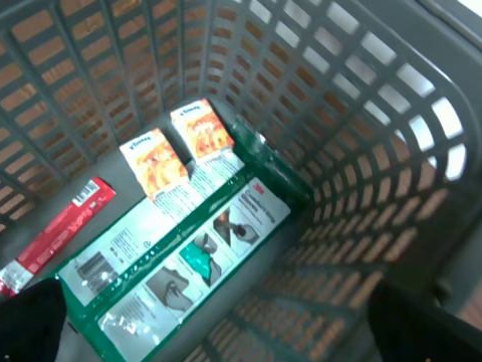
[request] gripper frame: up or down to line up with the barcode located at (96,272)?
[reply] Down.
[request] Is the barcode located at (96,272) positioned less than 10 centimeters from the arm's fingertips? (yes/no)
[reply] No.
